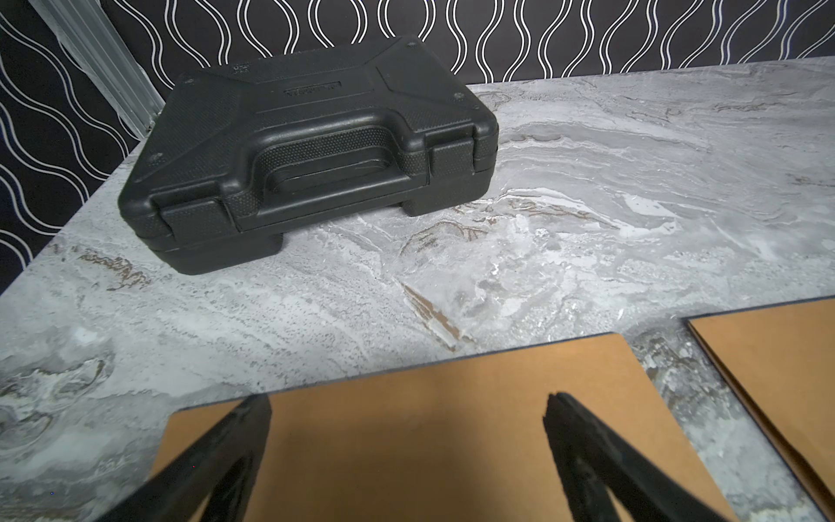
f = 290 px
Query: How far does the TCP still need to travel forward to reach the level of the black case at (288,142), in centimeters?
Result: Around 13.3 cm.
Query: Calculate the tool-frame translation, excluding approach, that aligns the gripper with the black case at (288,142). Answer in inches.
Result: Left by 3.1 in and up by 2.3 in.
